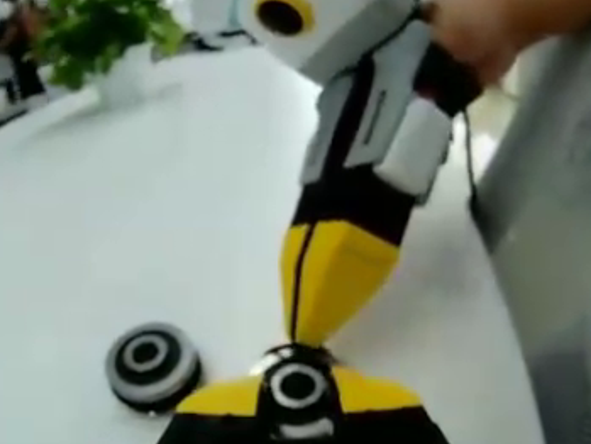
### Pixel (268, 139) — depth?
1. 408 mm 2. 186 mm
1

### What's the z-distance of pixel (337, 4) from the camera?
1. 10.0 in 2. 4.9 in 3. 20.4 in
2

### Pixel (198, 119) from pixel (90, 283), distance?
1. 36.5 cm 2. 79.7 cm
1

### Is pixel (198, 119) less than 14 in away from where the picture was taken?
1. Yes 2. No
2

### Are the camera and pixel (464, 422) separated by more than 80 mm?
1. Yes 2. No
1

